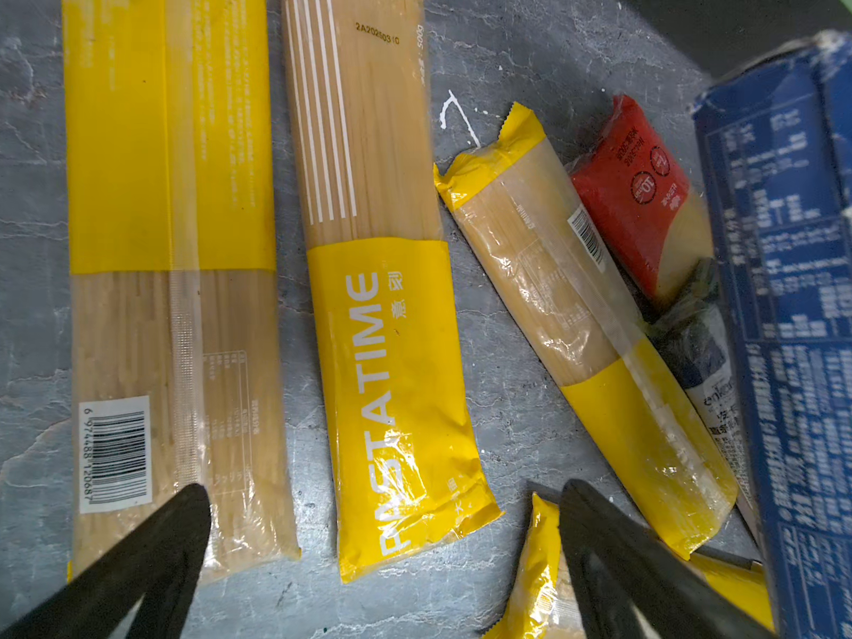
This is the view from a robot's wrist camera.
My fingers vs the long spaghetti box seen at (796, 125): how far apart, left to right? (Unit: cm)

Approximately 11.4 centimeters to the right.

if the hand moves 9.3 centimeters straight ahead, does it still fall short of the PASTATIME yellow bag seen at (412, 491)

no

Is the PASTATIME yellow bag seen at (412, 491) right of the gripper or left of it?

I'd say right.

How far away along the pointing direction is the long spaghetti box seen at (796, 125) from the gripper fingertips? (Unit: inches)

Roughly 1.8 inches.

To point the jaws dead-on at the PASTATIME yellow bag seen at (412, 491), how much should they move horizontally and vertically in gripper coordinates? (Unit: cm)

It's 1.5 centimeters to the right and 6.7 centimeters down in the gripper's frame.

